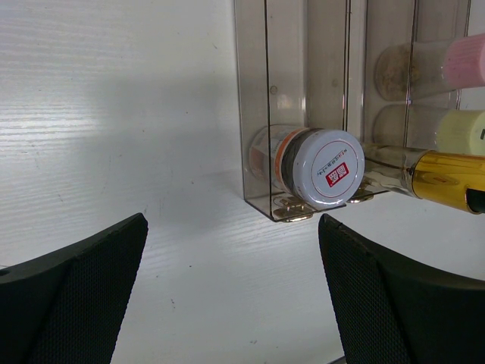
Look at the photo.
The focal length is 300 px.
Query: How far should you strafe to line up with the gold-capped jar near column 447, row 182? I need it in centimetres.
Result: 16 cm right
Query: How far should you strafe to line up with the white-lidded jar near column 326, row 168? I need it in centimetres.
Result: 7 cm right
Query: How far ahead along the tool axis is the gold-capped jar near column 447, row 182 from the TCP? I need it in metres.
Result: 0.06 m
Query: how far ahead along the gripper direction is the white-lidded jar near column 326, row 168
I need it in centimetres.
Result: 7 cm
